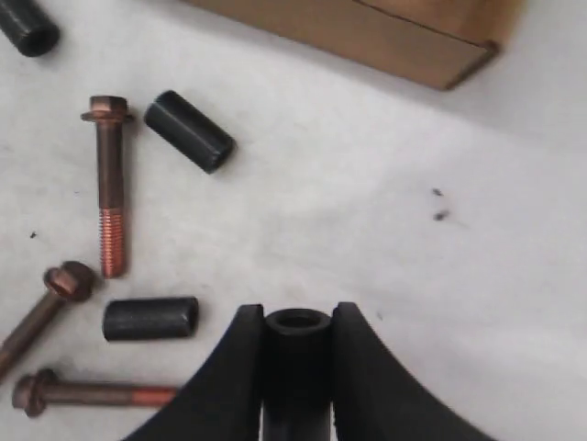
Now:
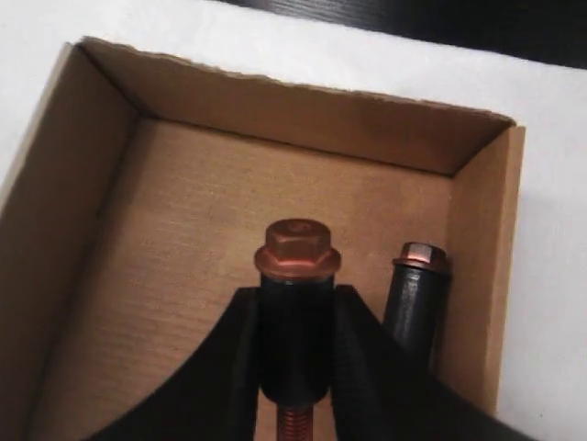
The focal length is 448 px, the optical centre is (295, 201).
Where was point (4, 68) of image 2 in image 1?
out of view
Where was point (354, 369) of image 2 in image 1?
on the gripper
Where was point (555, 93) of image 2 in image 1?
out of view
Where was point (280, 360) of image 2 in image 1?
on the gripper
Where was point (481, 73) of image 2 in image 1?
out of view
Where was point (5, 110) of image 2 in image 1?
out of view
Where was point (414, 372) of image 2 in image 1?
on the gripper
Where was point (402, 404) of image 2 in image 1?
on the gripper
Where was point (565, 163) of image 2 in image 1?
out of view
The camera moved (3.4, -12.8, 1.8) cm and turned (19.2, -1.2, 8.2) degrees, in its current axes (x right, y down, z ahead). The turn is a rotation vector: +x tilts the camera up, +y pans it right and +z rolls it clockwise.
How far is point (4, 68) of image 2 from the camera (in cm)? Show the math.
Same point in image 1: out of view, so can't triangulate
Depth by eye ≈ 23.9 cm
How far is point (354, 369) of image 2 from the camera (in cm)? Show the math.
Same point in image 1: it moves with the camera, so can't triangulate
Depth by eye ≈ 8.6 cm
